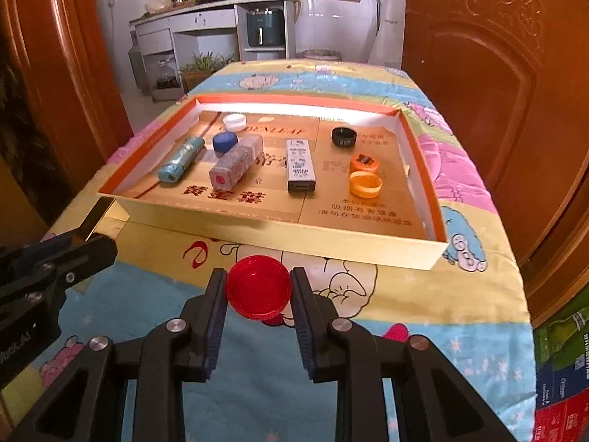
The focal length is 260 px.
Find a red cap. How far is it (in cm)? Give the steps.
Pixel: (259, 282)
Endpoints: (258, 255), (258, 320)
Apparent size = 320 - 255 = 65 px
True size ~ 3.1 cm
Distance = focal length * true size / apparent size = 260 * 3.1 / 65 = 12.4 cm
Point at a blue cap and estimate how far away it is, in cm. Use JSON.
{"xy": [223, 140], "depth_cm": 29.1}
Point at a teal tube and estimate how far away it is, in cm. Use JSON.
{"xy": [172, 171], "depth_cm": 24.9}
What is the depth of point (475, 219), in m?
0.194
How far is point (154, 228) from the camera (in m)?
0.220
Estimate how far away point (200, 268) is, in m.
0.188
